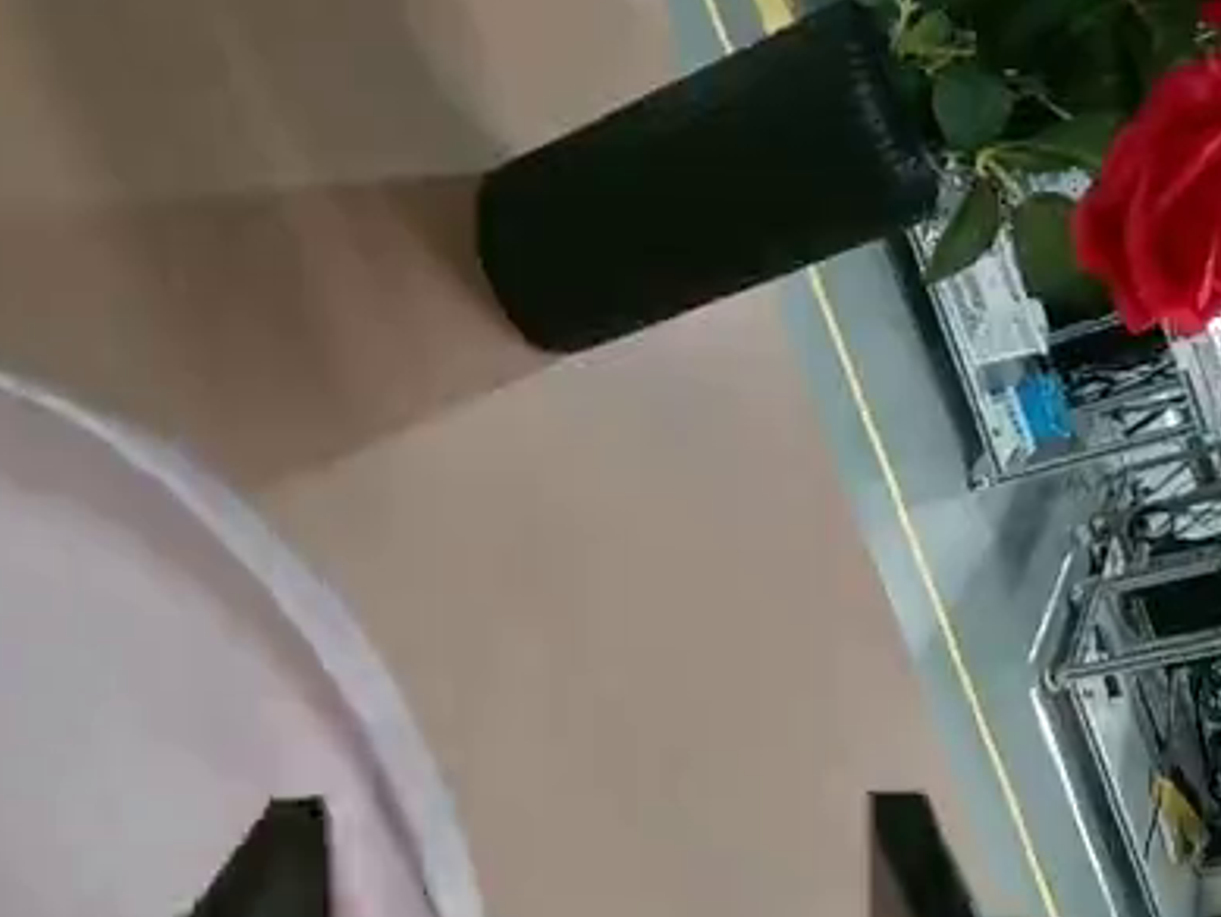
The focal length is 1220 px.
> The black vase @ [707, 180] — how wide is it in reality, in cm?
Maybe 9.2 centimetres.
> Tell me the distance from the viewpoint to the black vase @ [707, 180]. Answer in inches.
It's 19.5 inches away.
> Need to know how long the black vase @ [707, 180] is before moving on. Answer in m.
It's about 0.206 metres long.
